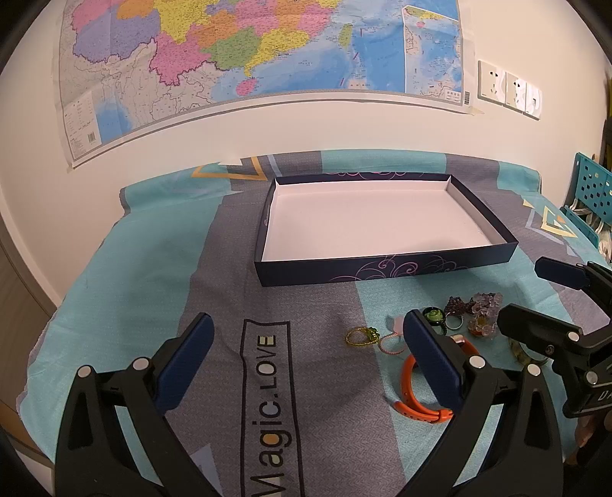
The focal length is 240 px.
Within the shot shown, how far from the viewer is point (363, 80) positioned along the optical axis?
0.320m

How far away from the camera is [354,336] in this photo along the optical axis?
173 mm

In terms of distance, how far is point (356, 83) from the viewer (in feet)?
1.061

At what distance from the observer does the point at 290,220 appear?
30.0 cm

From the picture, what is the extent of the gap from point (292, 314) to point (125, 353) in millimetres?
169

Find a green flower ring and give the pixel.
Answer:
[434, 316]

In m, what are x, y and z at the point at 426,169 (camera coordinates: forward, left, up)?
(0.400, -0.232, 0.150)

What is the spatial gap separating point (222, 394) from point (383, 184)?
1.124 feet

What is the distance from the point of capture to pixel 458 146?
1.274ft

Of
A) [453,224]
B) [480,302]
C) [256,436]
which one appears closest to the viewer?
[256,436]

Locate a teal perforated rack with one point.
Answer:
(591, 191)

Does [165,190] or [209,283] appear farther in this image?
[165,190]

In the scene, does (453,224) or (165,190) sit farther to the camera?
(165,190)

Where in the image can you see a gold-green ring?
(362, 337)

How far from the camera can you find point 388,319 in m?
0.181

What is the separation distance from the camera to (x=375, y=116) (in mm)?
360

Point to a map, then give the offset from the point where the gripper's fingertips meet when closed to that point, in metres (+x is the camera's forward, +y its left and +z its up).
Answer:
(249, 57), offset (0.155, 0.096, 0.347)

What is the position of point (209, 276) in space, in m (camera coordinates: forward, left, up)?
(0.231, 0.103, -0.031)

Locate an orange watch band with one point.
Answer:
[417, 407]

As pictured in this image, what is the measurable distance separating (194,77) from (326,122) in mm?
252

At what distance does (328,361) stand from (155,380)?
12.7cm

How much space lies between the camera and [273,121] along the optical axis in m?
0.363

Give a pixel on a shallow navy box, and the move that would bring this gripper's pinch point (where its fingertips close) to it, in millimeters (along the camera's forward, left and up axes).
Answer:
(383,270), offset (74, -69, 14)
